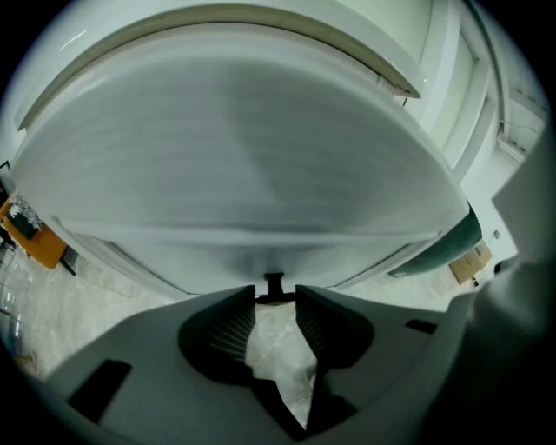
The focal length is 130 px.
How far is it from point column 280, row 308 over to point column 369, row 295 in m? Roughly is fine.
0.54 meters

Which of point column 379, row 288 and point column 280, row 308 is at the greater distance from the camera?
point column 379, row 288

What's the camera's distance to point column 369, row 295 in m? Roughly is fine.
0.61 meters

